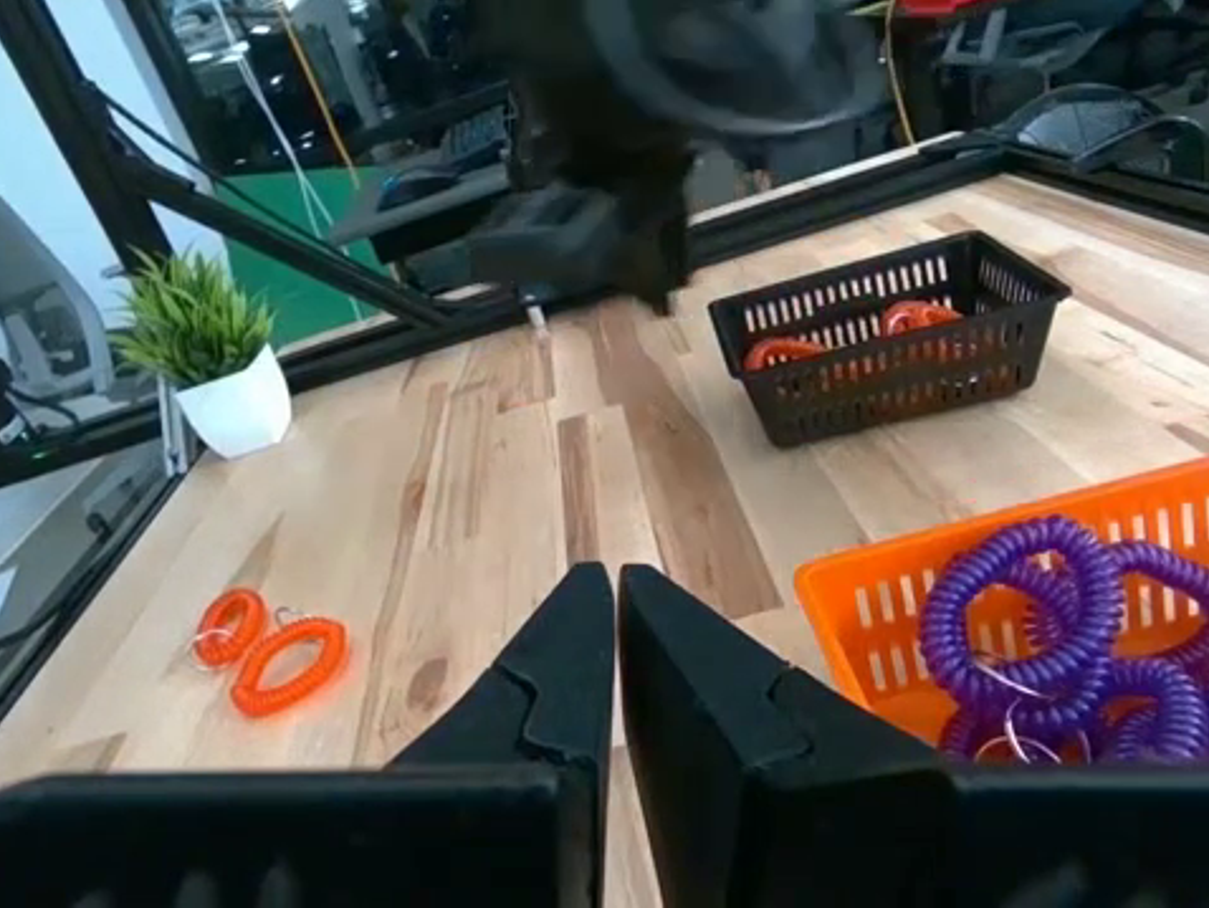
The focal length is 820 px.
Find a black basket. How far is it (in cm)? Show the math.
Position in the image: (876, 380)
Edge pixels: (741, 379), (1069, 291)
Span in pixels = sqrt((1069 - 741)^2 + (379 - 291)^2) = 340 px
Actual span ≈ 15.0 cm
Distance from the camera = focal length * actual span / span in pixels = 820 * 15.0 / 340 = 36.2 cm
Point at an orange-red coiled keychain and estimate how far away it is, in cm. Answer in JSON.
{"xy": [236, 615], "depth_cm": 45.4}
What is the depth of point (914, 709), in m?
0.265
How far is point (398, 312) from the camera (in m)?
0.746
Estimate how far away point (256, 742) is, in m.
0.359
